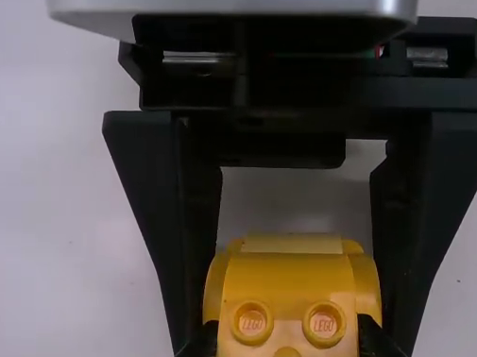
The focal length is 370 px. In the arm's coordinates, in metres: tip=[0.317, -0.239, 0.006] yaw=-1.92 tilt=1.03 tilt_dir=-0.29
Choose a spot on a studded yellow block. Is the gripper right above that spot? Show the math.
Studded yellow block: at (287, 296)
Where the gripper would land: (287, 338)
Gap right in the picture ~ 0.002 m
Gap up in the picture ~ 0.006 m
Picture right, in the arm's axes = (cos(yaw), sin(yaw)) = (cos(-1.92), sin(-1.92)) = (-0.342, -0.940)
Picture up, in the arm's axes = (-sin(yaw), cos(yaw)) = (0.940, -0.342)
Move = gap right * picture right + gap up * picture up = 0.002 * (-0.342, -0.940) + 0.006 * (0.940, -0.342) = (0.005, -0.004) m
Target = tip + move = (0.317, -0.239) + (0.005, -0.004) = (0.322, -0.243) m
Distance to move = sqrt(0.005**2 + (-0.004)**2) = 0.006 m
Lined up (within 0.02 m)? 0.006 < 0.02, so yes
